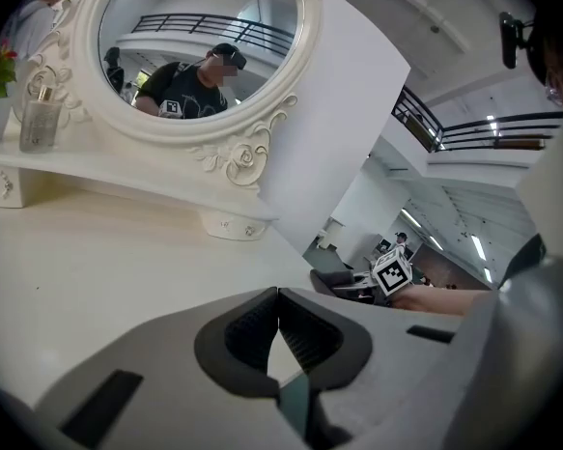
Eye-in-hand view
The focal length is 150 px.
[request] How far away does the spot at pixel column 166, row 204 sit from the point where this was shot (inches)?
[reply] approximately 11.8 in
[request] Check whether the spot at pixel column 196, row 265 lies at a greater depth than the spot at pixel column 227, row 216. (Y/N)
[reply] N
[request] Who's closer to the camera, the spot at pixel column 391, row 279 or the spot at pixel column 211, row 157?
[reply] the spot at pixel column 391, row 279
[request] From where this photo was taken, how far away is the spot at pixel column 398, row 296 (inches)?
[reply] approximately 10.2 in
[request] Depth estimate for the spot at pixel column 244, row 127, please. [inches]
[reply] approximately 12.2 in
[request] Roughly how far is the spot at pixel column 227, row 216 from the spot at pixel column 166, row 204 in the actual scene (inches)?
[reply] approximately 6.7 in
